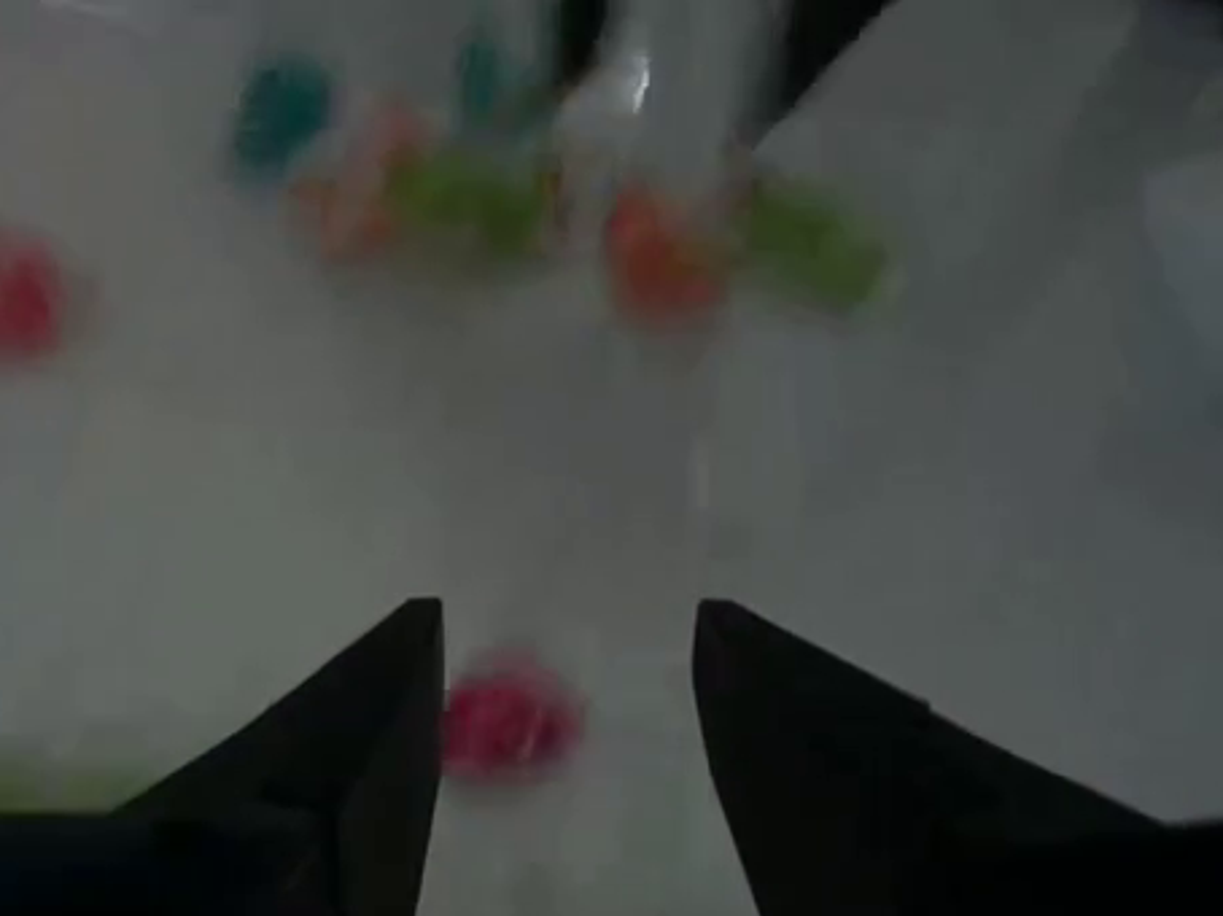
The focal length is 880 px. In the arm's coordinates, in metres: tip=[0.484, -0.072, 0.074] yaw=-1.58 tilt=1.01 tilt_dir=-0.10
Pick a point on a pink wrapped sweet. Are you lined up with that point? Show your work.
Pink wrapped sweet: pixel (507, 726)
Spot straight below the gripper: (507, 806)
Offset right in the image ≈ 0.000 m
Offset up in the image ≈ 0.014 m
Image right, in the arm's axes = (cos(yaw), sin(yaw)) = (cos(-1.58), sin(-1.58)) = (-0.009, -1.000)
Image up, in the arm's axes = (-sin(yaw), cos(yaw)) = (1.000, -0.009)
Move = offset right × image right + offset up × image up = 0.000 × (-0.009, -1.000) + 0.014 × (1.000, -0.009) = (0.014, 0.000) m
New position = tip + move = (0.484, -0.072) + (0.014, 0.000) = (0.498, -0.072) m
Length of the move = √(0.014² + 0.000²) = 0.014 m
Lined up (within 0.02 m)? 0.014 < 0.02, so yes
